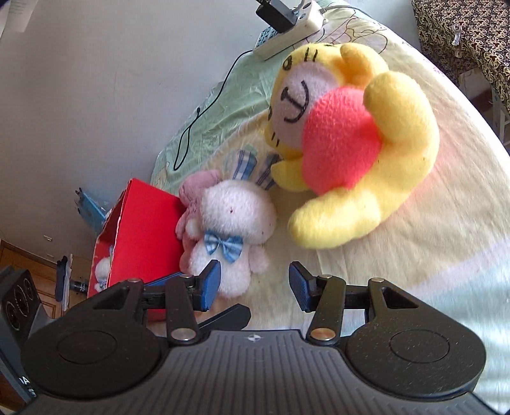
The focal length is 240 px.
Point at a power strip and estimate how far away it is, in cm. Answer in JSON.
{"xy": [271, 42], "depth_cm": 38.2}
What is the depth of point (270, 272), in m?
0.242
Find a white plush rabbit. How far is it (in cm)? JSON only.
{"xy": [238, 214], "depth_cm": 21.8}
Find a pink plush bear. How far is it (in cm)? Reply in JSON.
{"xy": [192, 189], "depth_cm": 33.6}
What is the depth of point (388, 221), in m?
0.166
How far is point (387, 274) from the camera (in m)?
0.153
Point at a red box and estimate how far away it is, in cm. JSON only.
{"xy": [139, 228], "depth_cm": 30.9}
